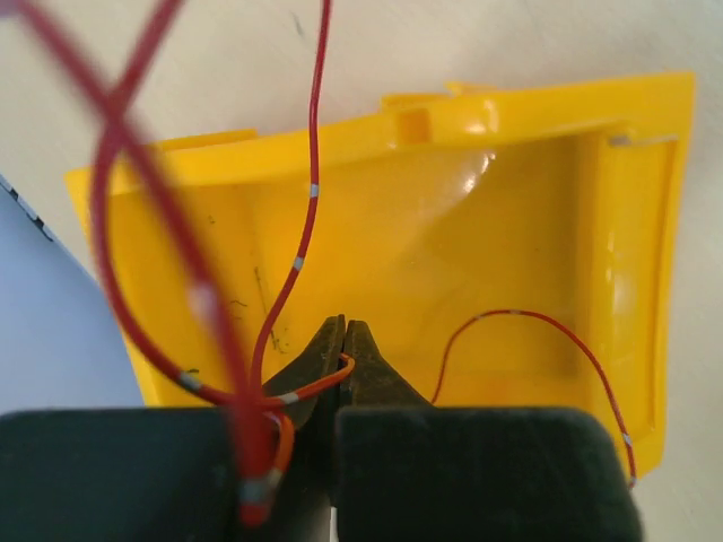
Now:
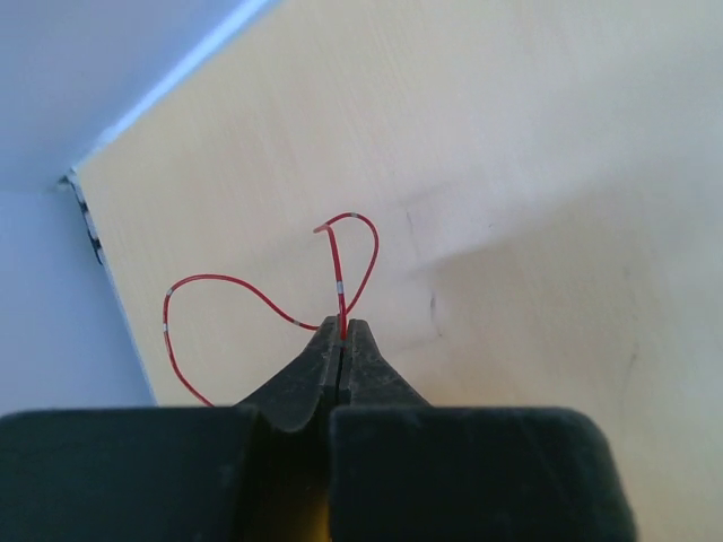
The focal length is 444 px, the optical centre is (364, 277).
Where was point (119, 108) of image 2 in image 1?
out of view
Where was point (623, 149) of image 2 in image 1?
out of view
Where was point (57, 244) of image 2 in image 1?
[2, 237]
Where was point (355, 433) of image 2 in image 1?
on the gripper
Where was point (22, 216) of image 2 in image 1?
out of view
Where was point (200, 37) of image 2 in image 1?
out of view
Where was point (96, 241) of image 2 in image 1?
[39, 221]
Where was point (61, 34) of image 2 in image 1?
out of view
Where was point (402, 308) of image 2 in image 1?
[277, 55]
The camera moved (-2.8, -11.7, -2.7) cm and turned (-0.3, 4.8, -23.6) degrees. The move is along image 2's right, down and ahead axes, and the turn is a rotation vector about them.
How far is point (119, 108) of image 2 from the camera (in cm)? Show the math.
Same point in image 1: out of view, so can't triangulate
Depth ≈ 26.6 cm
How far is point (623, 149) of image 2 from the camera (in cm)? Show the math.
Same point in image 1: out of view, so can't triangulate
Depth ≈ 15.4 cm
